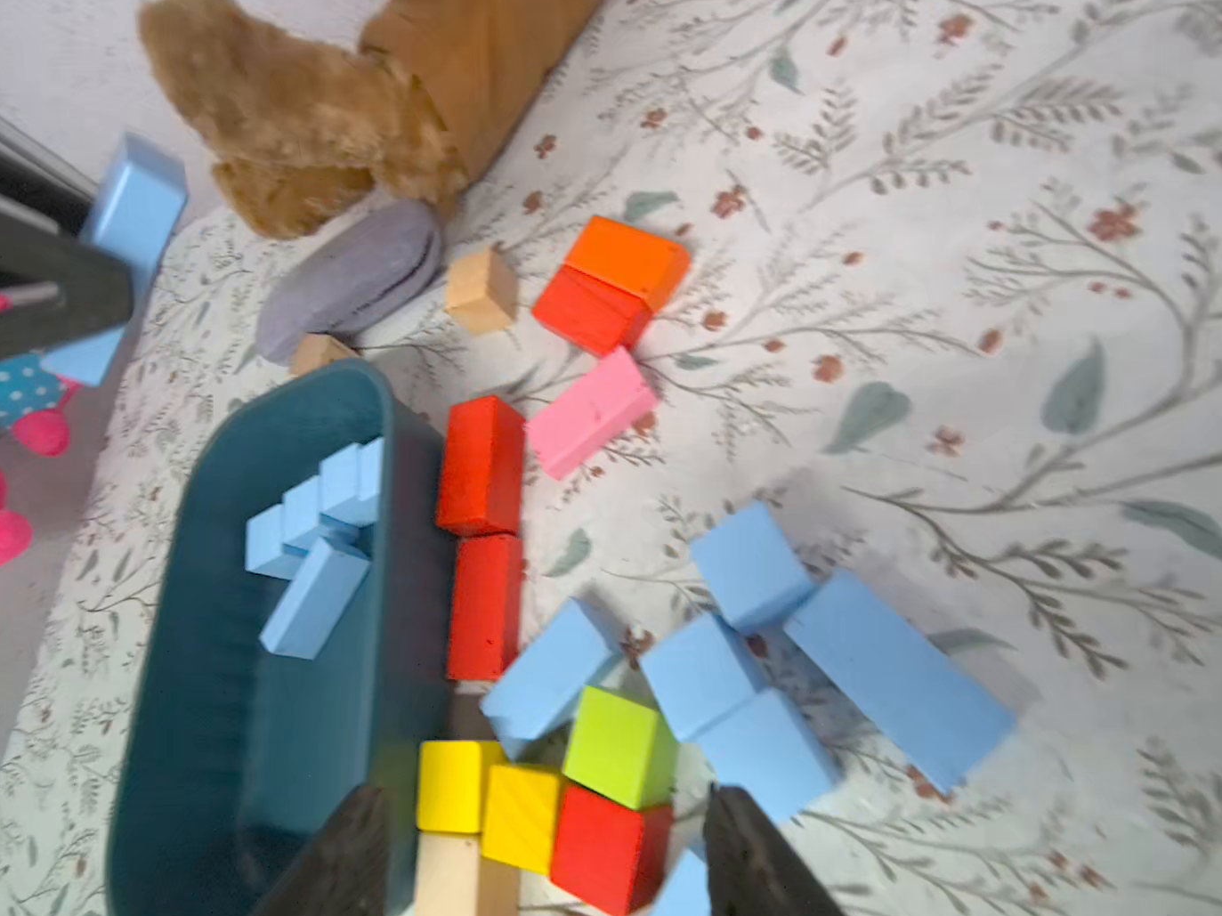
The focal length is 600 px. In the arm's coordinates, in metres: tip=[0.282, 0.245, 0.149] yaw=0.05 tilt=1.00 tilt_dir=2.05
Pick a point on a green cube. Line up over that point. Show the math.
Green cube: at (622, 751)
Spot straight below the gripper: (770, 792)
Gap right in the image ≈ -0.040 m
Gap up in the image ≈ 0.012 m
Image right, in the arm's axes = (cos(yaw), sin(yaw)) = (cos(0.05), sin(0.05)) = (0.999, 0.050)
Image up, in the arm's axes = (-sin(yaw), cos(yaw)) = (-0.050, 0.999)
Move = gap right × image right + gap up × image up = -0.040 × (0.999, 0.050) + 0.012 × (-0.050, 0.999) = (-0.041, 0.010) m
Target = tip + move = (0.282, 0.245) + (-0.041, 0.010) = (0.241, 0.255) m
Distance to move = √((-0.041)² + 0.010²) = 0.042 m
Lined up before the move (within 0.02 m)? 0.042 ≥ 0.02, so no
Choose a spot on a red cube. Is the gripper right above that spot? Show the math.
Red cube: at (611, 840)
Spot straight below the gripper: (770, 792)
Gap right in the image ≈ -0.046 m
Gap up in the image ≈ -0.014 m
Image right, in the arm's axes = (cos(yaw), sin(yaw)) = (cos(0.05), sin(0.05)) = (0.999, 0.050)
Image up, in the arm's axes = (-sin(yaw), cos(yaw)) = (-0.050, 0.999)
Move = gap right × image right + gap up × image up = -0.046 × (0.999, 0.050) + (-0.014) × (-0.050, 0.999) = (-0.045, -0.016) m
Target = tip + move = (0.282, 0.245) + (-0.045, -0.016) = (0.237, 0.229) m
Distance to move = √((-0.045)² + (-0.016)²) = 0.048 m
Lined up (within 0.02 m)? 0.048 ≥ 0.02, so no
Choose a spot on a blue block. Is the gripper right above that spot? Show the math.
Blue block: at (925, 703)
Spot straight below the gripper: (770, 792)
Gap right in the image ≈ 0.051 m
Gap up in the image ≈ 0.024 m
Image right, in the arm's axes = (cos(yaw), sin(yaw)) = (cos(0.05), sin(0.05)) = (0.999, 0.050)
Image up, in the arm's axes = (-sin(yaw), cos(yaw)) = (-0.050, 0.999)
Move = gap right × image right + gap up × image up = 0.051 × (0.999, 0.050) + 0.024 × (-0.050, 0.999) = (0.050, 0.027) m
Target = tip + move = (0.282, 0.245) + (0.050, 0.027) = (0.332, 0.272) m
Distance to move = √(0.050² + 0.027²) = 0.057 m
Lined up (within 0.02 m)? 0.057 ≥ 0.02, so no
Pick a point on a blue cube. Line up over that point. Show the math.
Blue cube: at (700, 666)
Spot straight below the gripper: (770, 792)
Gap right in the image ≈ -0.011 m
Gap up in the image ≈ 0.037 m
Image right, in the arm's axes = (cos(yaw), sin(yaw)) = (cos(0.05), sin(0.05)) = (0.999, 0.050)
Image up, in the arm's axes = (-sin(yaw), cos(yaw)) = (-0.050, 0.999)
Move = gap right × image right + gap up × image up = -0.011 × (0.999, 0.050) + 0.037 × (-0.050, 0.999) = (-0.013, 0.036) m
Target = tip + move = (0.282, 0.245) + (-0.013, 0.036) = (0.269, 0.281) m
Distance to move = √((-0.013)² + 0.036²) = 0.038 m
Lined up before the move (within 0.02 m)? 0.038 ≥ 0.02, so no
